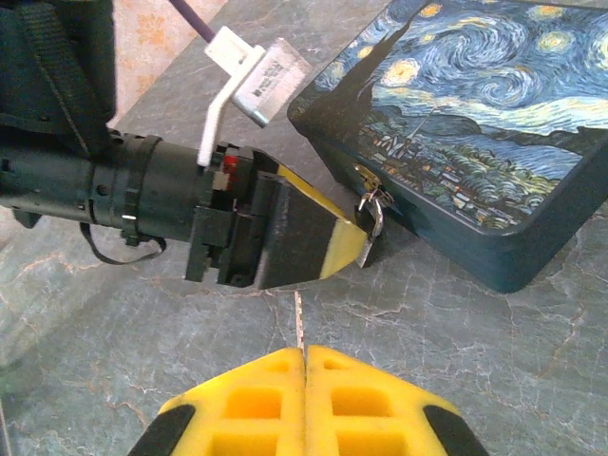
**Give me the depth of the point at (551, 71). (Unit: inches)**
6.8 inches

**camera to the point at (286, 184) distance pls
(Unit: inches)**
7.3 inches

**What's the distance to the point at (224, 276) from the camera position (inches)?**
7.7 inches

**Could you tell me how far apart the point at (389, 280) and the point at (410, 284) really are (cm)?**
1.4 centimetres

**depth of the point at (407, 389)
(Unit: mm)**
70 millimetres

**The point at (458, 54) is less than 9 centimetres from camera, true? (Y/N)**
N

